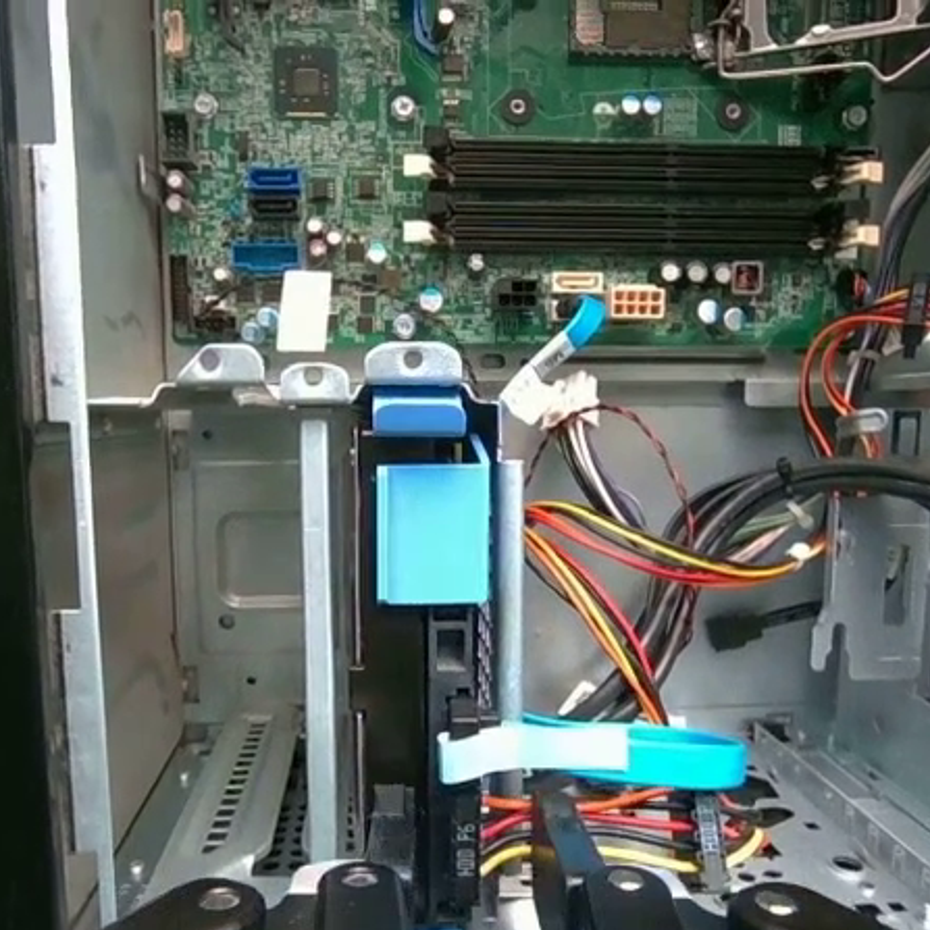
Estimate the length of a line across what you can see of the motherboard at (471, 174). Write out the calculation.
Real size ≈ 23.6 cm
Opposite edges: (161, 174), (872, 174)
Apparent size = 872 - 161 = 711 px
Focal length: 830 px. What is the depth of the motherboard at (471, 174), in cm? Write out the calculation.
Depth = focal length * real size / apparent size = 830 * 23.6 / 711 = 27.5 cm
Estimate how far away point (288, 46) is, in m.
0.27
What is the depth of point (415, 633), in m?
0.16
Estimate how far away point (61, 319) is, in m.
0.14
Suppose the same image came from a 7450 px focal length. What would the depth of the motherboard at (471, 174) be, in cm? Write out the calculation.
Depth = focal length * real size / apparent size = 7450 * 23.6 / 711 = 247.3 cm
